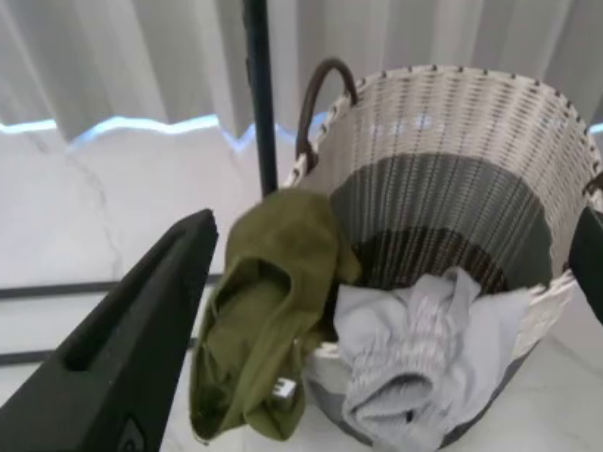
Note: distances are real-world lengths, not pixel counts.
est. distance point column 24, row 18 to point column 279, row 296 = 42 inches
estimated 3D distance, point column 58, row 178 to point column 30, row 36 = 13 inches
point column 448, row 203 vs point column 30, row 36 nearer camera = Point column 448, row 203
